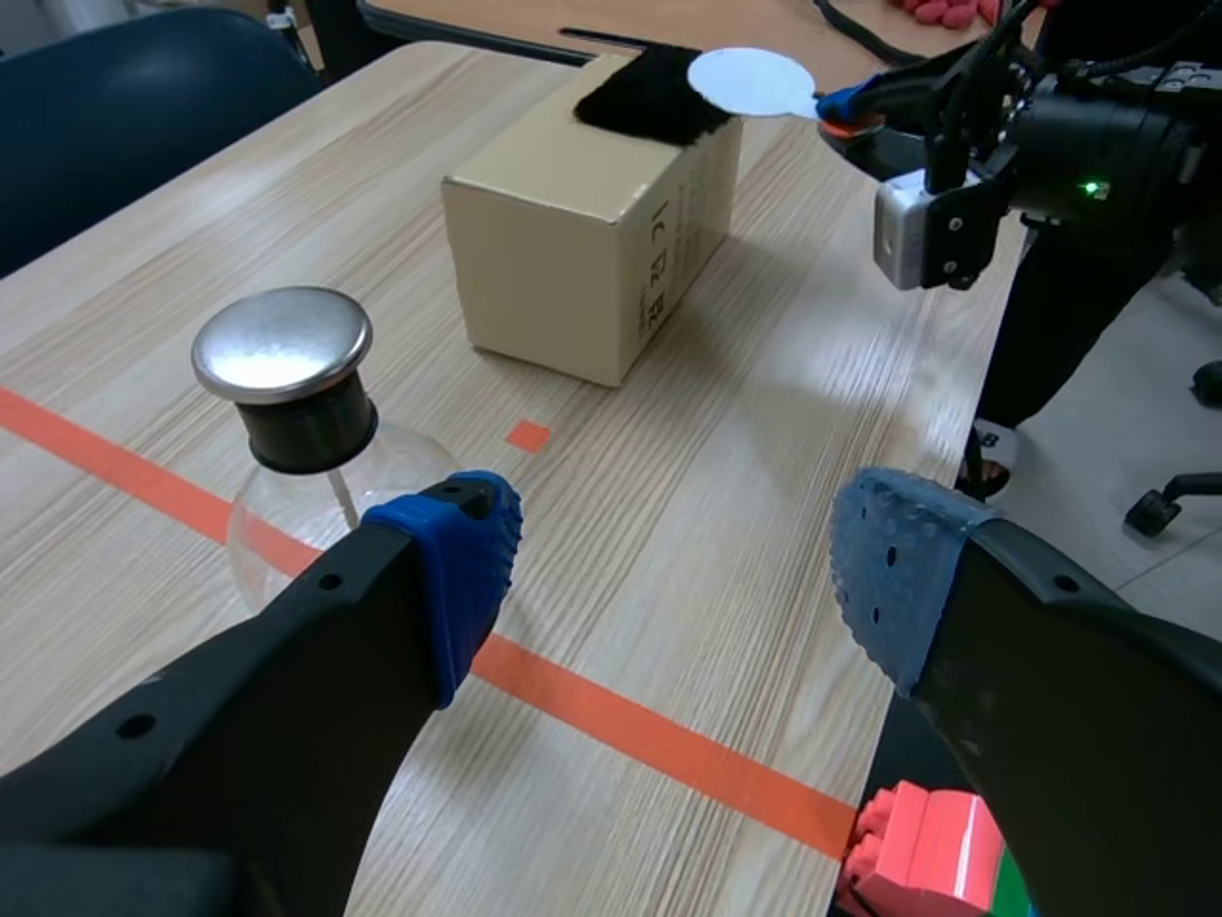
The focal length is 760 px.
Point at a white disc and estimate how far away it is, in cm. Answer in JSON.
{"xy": [745, 81], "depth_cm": 39.3}
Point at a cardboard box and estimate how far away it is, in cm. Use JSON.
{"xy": [583, 228], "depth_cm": 34.7}
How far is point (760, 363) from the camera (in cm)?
42.7
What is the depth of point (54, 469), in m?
0.384
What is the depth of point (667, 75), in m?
0.406
